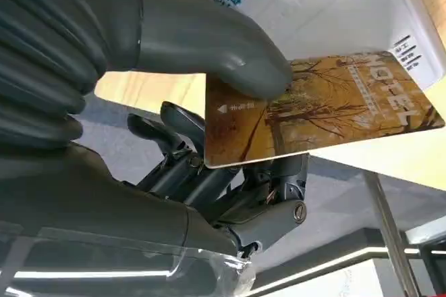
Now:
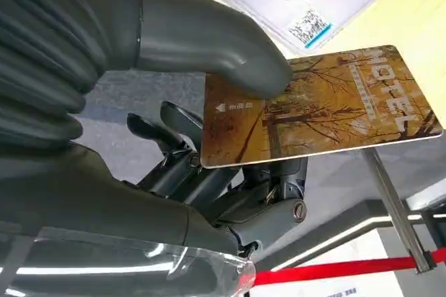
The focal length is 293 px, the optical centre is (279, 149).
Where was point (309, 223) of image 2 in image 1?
[304, 245]
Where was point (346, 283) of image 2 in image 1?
out of view
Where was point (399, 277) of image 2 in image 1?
out of view
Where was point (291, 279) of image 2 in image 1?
out of view
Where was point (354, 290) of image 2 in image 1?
out of view
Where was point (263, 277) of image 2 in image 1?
out of view
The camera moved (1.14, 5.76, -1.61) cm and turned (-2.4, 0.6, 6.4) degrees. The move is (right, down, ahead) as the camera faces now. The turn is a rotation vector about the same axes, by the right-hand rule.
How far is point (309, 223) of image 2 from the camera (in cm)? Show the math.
Same point in image 1: (304, 245)
Lens distortion: small
With the camera's turn undone = (304, 245) rotated by (2.4, -0.6, -6.4) degrees = (310, 228)
Disparity in y = 228 − 223 = 5 px, too small to triangulate
Depth by eye ≈ 332.2 cm
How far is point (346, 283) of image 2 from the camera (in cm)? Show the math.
Same point in image 1: out of view, so can't triangulate
Depth by eye ≈ 327.1 cm
